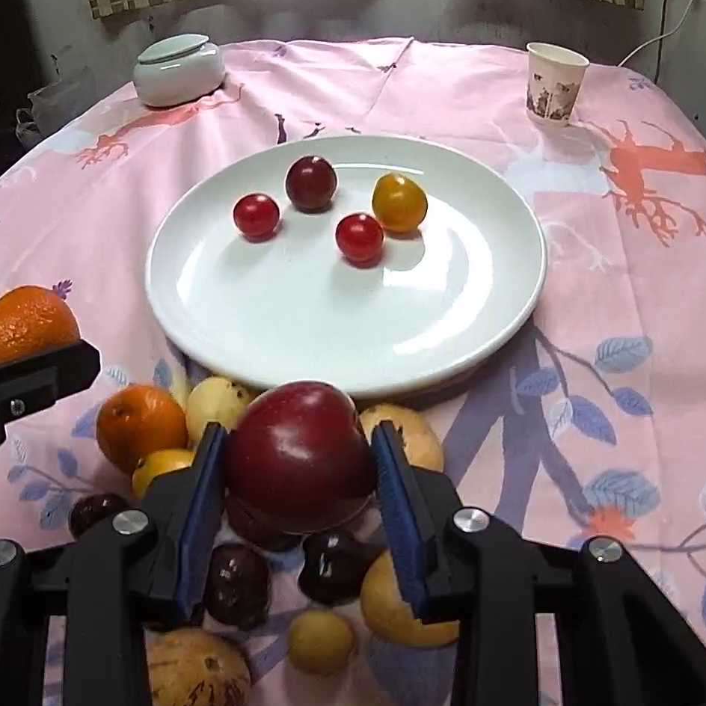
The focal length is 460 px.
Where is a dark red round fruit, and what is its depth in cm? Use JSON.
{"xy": [310, 182], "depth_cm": 32.8}
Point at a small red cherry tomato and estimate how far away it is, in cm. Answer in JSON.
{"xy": [360, 235], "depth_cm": 28.5}
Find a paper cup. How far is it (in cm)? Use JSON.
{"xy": [556, 70], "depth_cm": 37.4}
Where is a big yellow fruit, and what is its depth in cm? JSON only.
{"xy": [390, 617], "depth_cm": 13.8}
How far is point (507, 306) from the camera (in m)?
0.24
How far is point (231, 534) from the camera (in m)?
0.19
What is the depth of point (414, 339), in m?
0.25
